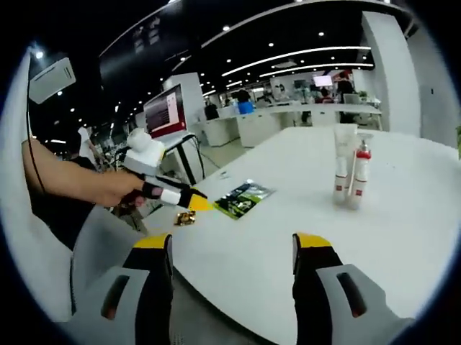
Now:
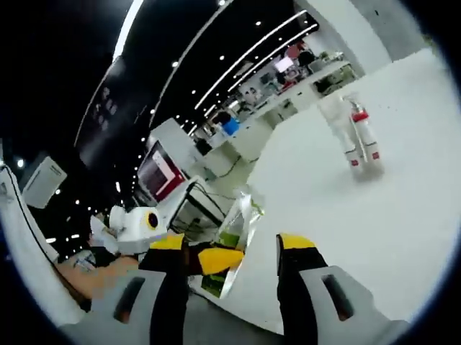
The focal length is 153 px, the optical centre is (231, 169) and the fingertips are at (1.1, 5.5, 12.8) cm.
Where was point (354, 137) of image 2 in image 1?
[349, 168]
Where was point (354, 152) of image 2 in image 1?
[343, 179]
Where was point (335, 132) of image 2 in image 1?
[337, 155]
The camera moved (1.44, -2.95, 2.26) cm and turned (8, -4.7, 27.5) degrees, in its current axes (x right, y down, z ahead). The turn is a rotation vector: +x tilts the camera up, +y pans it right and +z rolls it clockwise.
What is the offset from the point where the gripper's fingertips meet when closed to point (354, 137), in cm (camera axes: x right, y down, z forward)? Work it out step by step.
Match in image 1: (349, 168)
Lens distortion: too large to triangulate
Depth by eye ≈ 21.7 cm
Right of the camera ≈ 23.3 cm
Down from the camera ≈ -6.1 cm
Offset = (right, down, depth) - fingertips = (23.3, -6.1, 21.7) - (1.1, 5.5, 12.8) = (22.2, -11.6, 8.9) cm
Between the fingers? no
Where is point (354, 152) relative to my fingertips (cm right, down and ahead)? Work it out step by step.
Match in image 1: (343, 179)
Lens distortion: too large to triangulate
Depth by eye ≈ 21.6 cm
Right of the camera ≈ 23.0 cm
Down from the camera ≈ -3.2 cm
Offset = (right, down, depth) - fingertips = (23.0, -3.2, 21.6) - (1.1, 5.5, 12.8) = (21.9, -8.7, 8.8) cm
Between the fingers? no
